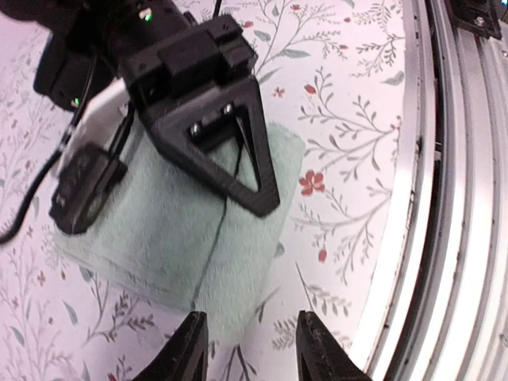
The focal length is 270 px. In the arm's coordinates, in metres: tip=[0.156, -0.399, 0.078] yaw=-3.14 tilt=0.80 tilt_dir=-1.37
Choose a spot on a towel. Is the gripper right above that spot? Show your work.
Towel: at (173, 242)
Going straight down, the gripper lands at: (274, 305)
Gap right in the picture ~ -0.067 m
Gap up in the picture ~ 0.040 m
Picture right, in the arm's axes = (cos(yaw), sin(yaw)) = (cos(-3.14), sin(-3.14)) = (-1.000, -0.002)
Picture up, in the arm's axes = (-sin(yaw), cos(yaw)) = (0.002, -1.000)
Move = gap right * picture right + gap up * picture up = -0.067 * (-1.000, -0.002) + 0.040 * (0.002, -1.000) = (0.067, -0.040) m
Goal = tip + move = (0.156, -0.399) + (0.067, -0.040) = (0.223, -0.439) m
Distance to move = sqrt(0.067**2 + (-0.040)**2) = 0.078 m
Lined up (within 0.02 m)? 0.078 >= 0.02, so no
